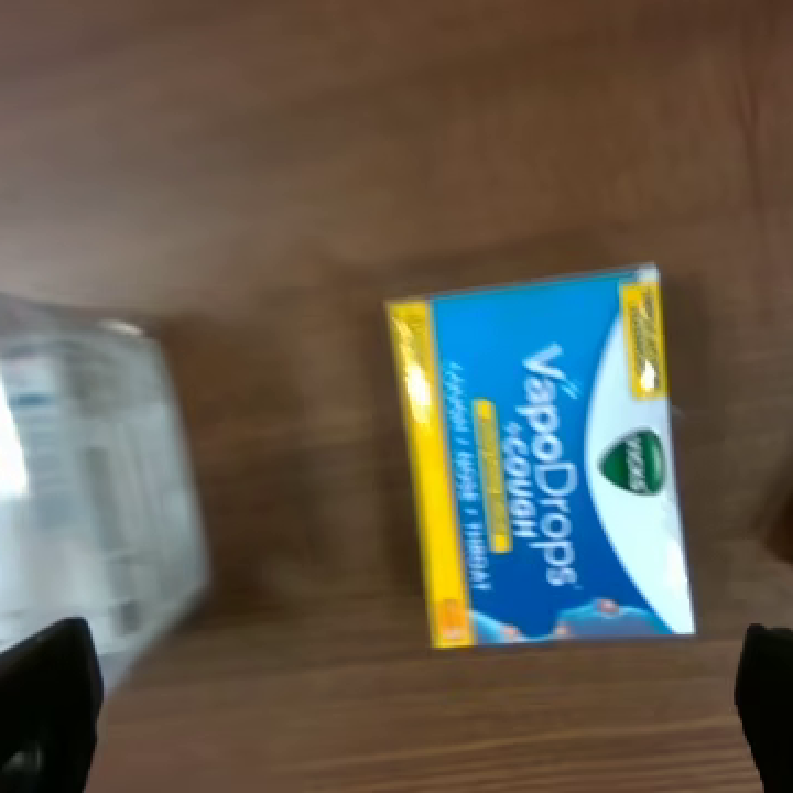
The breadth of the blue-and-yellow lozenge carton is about 3.0 inches.
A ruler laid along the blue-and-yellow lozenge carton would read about 4.3 inches.
